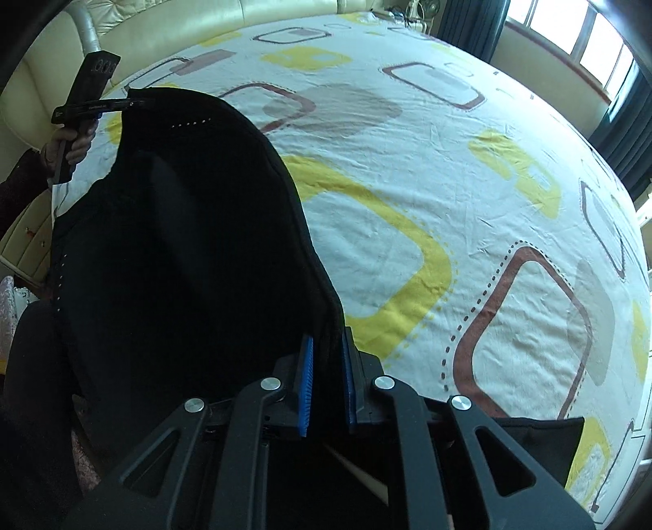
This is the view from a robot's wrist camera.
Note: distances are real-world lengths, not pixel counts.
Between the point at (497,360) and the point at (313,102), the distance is 47 centimeters.
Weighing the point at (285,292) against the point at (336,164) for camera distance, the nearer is the point at (285,292).
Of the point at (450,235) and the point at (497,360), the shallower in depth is the point at (497,360).
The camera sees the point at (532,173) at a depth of 35 centimeters.
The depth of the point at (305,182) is 28 centimeters.
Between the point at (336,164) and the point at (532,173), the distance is 41 centimeters.
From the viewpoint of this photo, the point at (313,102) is 37 centimeters away.
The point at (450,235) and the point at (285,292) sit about 22 centimeters from each other.
